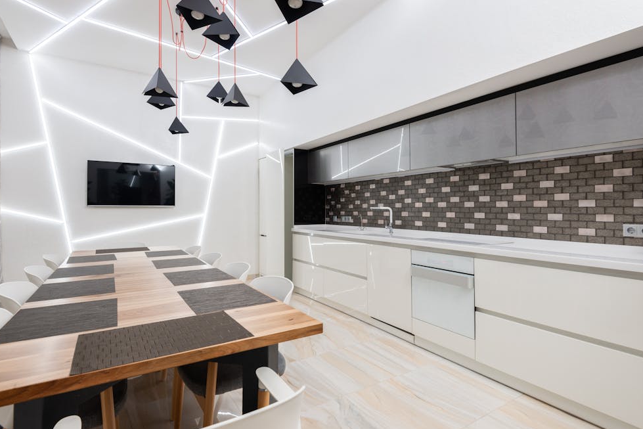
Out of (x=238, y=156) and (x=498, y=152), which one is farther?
(x=238, y=156)

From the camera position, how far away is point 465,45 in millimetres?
2418

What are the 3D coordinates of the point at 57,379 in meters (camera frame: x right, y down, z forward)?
(-0.64, 0.40, 0.85)

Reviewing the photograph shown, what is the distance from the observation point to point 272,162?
517 cm

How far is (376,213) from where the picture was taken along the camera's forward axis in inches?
166

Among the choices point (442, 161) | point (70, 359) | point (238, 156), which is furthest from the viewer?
point (238, 156)

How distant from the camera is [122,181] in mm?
4694

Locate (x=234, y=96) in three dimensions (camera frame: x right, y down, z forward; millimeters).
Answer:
(-709, -956, 2817)

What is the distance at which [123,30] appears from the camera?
12.2ft

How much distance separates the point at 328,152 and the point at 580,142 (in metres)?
2.89

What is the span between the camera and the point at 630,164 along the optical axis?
6.77 feet

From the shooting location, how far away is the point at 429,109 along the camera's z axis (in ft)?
9.74

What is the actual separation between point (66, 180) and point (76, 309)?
12.3 ft

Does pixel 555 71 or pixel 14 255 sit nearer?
pixel 555 71

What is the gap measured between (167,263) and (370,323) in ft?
6.50

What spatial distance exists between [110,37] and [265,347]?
4.16 meters

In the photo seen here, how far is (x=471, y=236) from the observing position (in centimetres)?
304

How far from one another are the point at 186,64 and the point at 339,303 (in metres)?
3.59

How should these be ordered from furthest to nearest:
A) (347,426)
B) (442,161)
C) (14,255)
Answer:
(14,255) > (442,161) > (347,426)

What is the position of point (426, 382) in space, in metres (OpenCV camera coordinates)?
(0.71, 1.13, 2.30)

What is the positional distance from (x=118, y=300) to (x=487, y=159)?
2.54 m

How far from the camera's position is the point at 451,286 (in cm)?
256

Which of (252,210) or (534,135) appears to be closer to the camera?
(534,135)
